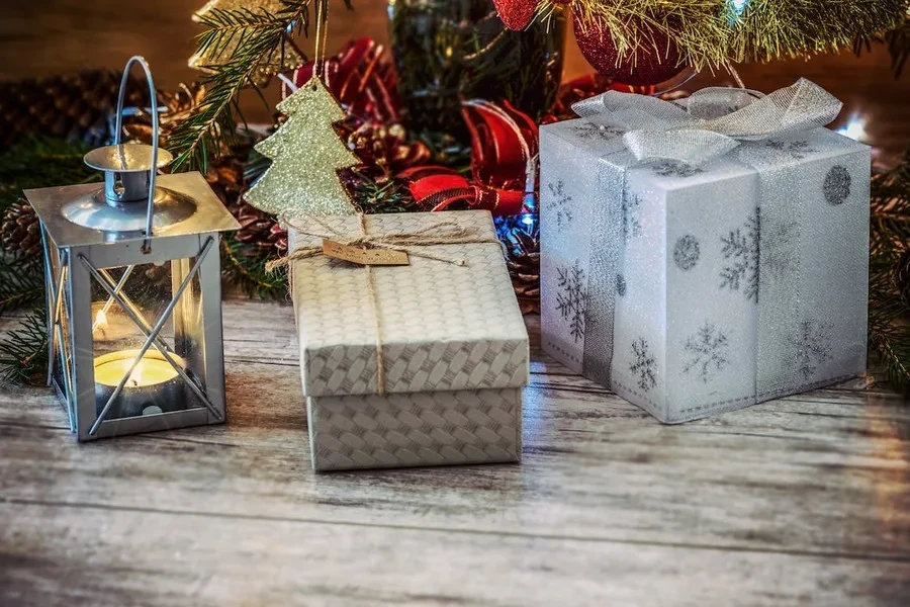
Input: What depth does the camera see the glitter christmas tree ornament at x=305, y=158 at?
(a) 39.2 cm
(b) 83.4 cm
Output: (b) 83.4 cm
Input: Is the metal lantern at less than 200 cm from the camera?
(a) Yes
(b) No
Output: (a) Yes
Input: If you measured straight from the glitter christmas tree ornament at x=305, y=158 to the silver glitter gift box at x=705, y=248 with a ruler, what would you get?
(a) 28.0 cm
(b) 19.8 cm
Output: (b) 19.8 cm
Input: Is the silver glitter gift box at x=705, y=248 out past 44 cm from the camera?
(a) No
(b) Yes
Output: (b) Yes
